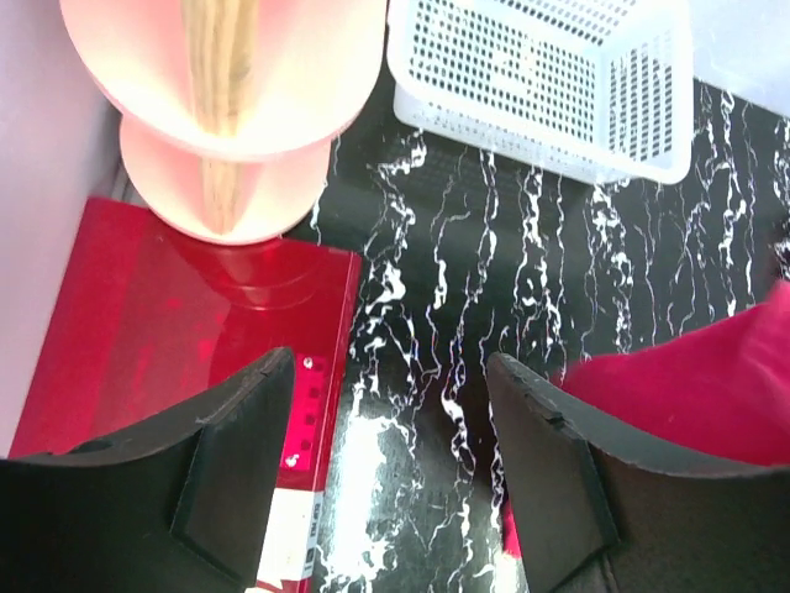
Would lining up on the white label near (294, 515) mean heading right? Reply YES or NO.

NO.

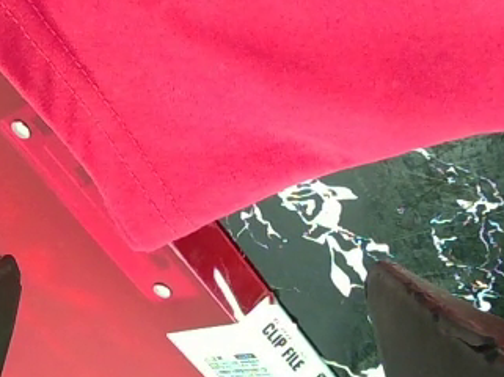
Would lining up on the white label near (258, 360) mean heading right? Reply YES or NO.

YES.

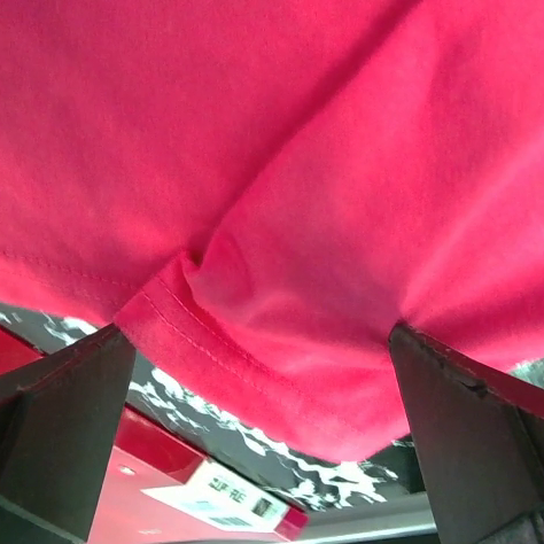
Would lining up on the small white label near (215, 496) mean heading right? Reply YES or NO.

NO.

